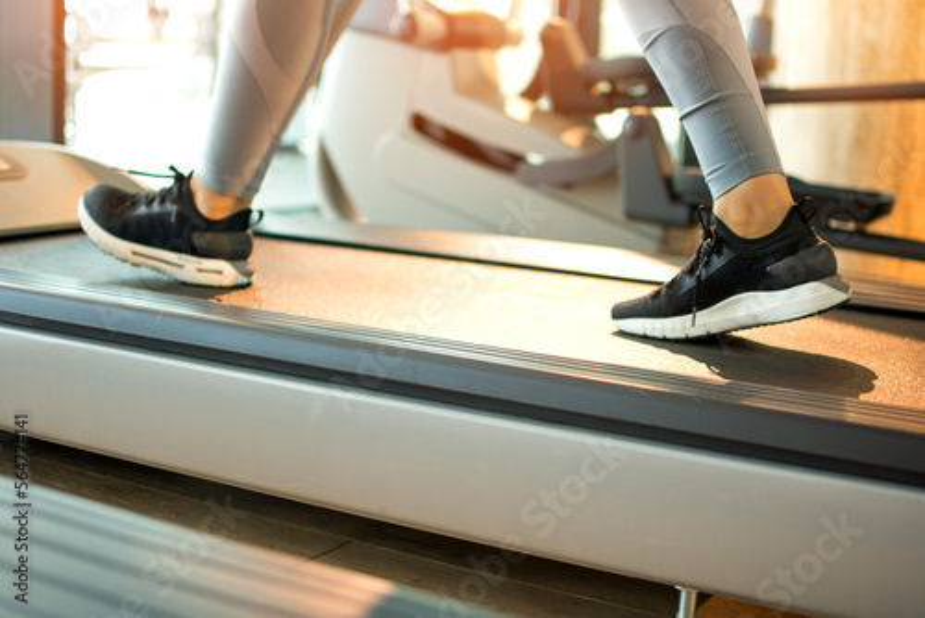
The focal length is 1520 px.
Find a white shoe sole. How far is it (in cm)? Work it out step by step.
Position in the image: (746, 311)
Edge pixels: (620, 330), (850, 291)
Span in the image = √((850 - 620)² + (330 - 291)²) = 233 px
Actual span ≈ 25.6 cm
Distance from the camera = focal length × actual span / span in the image = 1520 × 25.6 / 233 = 167.0 cm
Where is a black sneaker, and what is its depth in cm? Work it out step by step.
Position in the image: (740, 284)
Edge pixels: (613, 319), (835, 258)
Span in the image = √((835 - 613)² + (319 - 258)²) = 230 px
Actual span ≈ 25.4 cm
Distance from the camera = focal length × actual span / span in the image = 1520 × 25.4 / 230 = 167.9 cm
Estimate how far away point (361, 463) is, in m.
1.659
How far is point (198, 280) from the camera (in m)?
2.003
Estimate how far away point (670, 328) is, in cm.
177.4
